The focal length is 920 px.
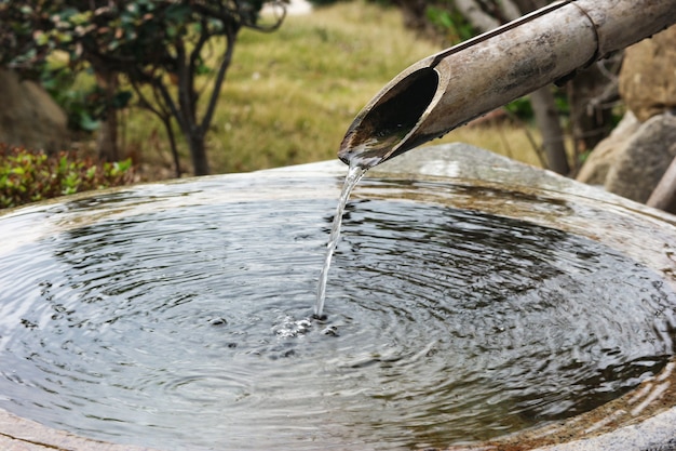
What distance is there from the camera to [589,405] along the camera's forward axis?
2.02 meters

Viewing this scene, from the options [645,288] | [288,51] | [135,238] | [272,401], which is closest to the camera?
[272,401]

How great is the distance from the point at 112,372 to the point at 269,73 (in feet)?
36.7

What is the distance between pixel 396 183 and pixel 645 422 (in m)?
2.28

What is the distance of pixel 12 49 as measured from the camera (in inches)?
274

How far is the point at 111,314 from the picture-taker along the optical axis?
2.77 m

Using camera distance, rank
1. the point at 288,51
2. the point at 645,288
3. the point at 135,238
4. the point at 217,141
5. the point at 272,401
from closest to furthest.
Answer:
1. the point at 272,401
2. the point at 645,288
3. the point at 135,238
4. the point at 217,141
5. the point at 288,51

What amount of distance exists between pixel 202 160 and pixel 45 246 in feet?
13.6

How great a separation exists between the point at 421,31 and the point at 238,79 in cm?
524

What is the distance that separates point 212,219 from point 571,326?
4.99 feet

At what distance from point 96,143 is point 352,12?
36.0 feet

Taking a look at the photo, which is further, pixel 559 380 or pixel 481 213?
pixel 481 213

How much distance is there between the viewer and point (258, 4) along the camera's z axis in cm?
706

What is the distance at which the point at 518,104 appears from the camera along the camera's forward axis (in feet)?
32.1

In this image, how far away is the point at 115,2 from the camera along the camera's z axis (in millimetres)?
6578

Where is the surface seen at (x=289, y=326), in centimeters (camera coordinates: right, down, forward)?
(-15, 31, 280)

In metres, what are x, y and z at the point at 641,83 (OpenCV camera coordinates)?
(1.96, -0.91, 5.94)

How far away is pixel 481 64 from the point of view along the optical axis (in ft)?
7.97

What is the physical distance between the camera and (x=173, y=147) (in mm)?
7422

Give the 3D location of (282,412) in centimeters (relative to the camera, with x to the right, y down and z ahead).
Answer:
(-13, 42, 208)

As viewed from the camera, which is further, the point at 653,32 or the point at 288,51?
the point at 288,51

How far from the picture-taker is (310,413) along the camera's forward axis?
6.79ft
